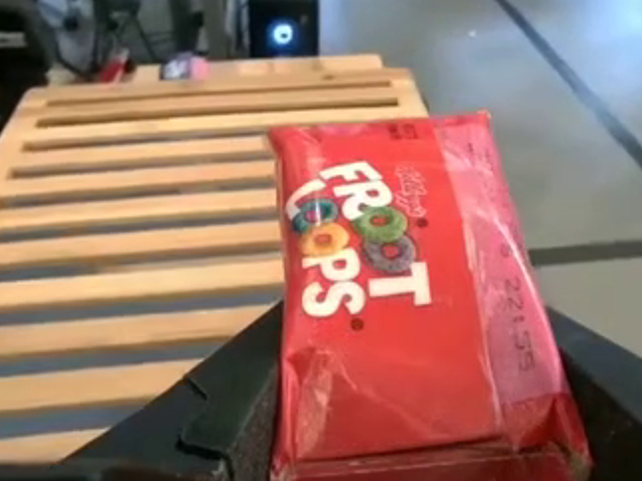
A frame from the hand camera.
Operator: Camera distance of pixel (597, 58)? Roughly is fine.
Robot: 2923mm
Operator: How much more distant from the viewpoint is pixel (430, 58) than pixel (142, 271)? Roughly is fine.
Robot: 2551mm
Operator: How much distance lies between pixel (102, 150) and pixel (517, 259), point to point? Roughly is fine.
Robot: 337mm
Operator: Compute the depth of pixel (231, 474) in camera coordinates. Roughly is fine.
Robot: 63mm
Operator: Is pixel (132, 120) or is pixel (517, 259) the farther one from the camera?
Robot: Pixel (132, 120)
Operator: How far off is pixel (132, 120) from pixel (430, 58)? Roughly is fine.
Robot: 2621mm
Operator: Camera-to-pixel (102, 150) range? Roughly is fine.
Robot: 381mm
